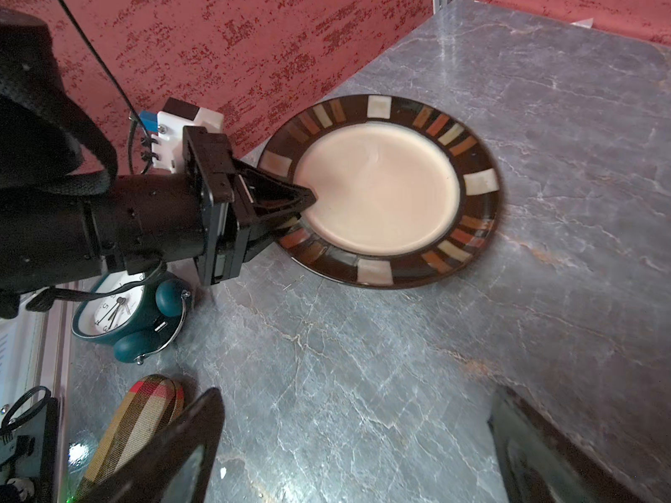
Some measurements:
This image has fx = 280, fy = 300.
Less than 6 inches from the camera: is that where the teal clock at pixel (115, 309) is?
no
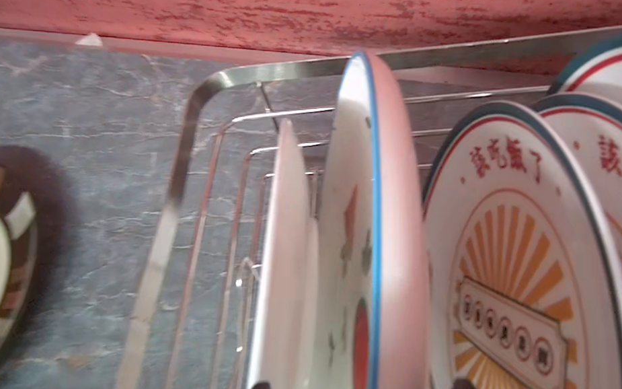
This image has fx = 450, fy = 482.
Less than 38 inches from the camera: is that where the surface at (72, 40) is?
yes
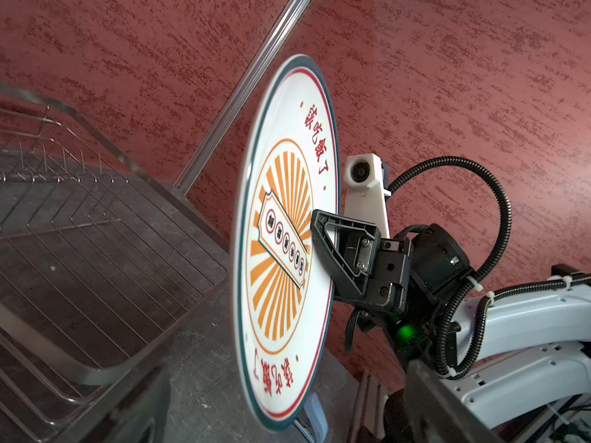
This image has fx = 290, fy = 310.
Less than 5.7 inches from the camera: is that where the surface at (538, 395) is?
no
